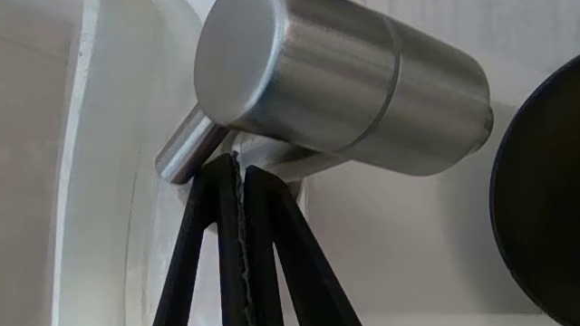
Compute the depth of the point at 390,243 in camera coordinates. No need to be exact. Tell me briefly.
About 17 centimeters.

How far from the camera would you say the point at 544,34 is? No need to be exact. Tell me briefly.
About 36 centimeters from the camera.

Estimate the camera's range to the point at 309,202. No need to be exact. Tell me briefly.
Estimated at 15 centimeters.

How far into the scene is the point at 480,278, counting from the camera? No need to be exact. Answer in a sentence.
The depth is 18 centimeters.

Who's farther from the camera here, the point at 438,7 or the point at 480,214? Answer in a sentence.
That would be the point at 438,7.

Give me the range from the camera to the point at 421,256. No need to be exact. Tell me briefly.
17 centimeters from the camera.

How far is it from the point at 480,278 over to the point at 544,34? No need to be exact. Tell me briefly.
Best guess: 22 centimeters.

